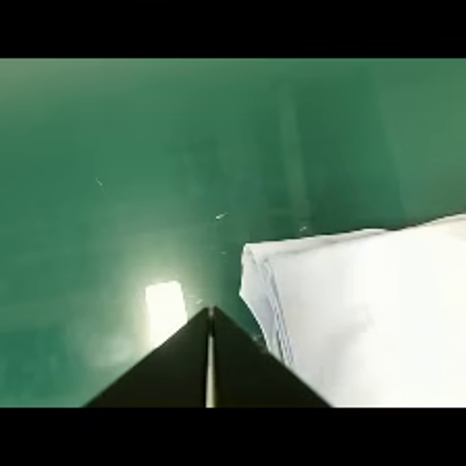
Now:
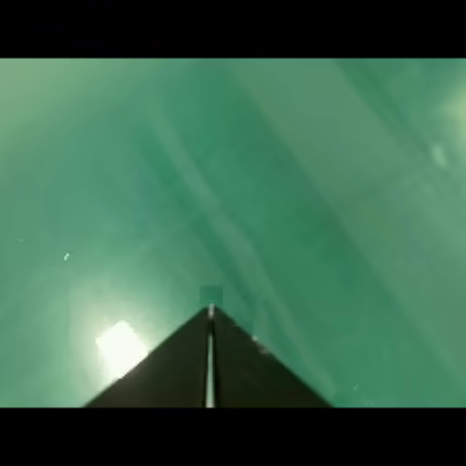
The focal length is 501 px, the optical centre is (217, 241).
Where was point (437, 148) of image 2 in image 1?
out of view
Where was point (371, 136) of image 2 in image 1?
out of view
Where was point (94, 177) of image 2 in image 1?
[359, 168]
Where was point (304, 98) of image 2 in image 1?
out of view
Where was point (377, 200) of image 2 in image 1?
out of view
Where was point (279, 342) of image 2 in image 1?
out of view
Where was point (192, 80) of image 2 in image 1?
out of view
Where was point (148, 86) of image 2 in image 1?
[446, 101]
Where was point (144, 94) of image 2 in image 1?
[439, 108]
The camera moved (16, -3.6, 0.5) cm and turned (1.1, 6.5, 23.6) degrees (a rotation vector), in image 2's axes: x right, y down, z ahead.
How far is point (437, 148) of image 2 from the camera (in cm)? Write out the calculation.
In image 1: out of view, so can't triangulate
Depth ≈ 43.8 cm
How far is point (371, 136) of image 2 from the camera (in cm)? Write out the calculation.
In image 1: out of view, so can't triangulate
Depth ≈ 44.4 cm
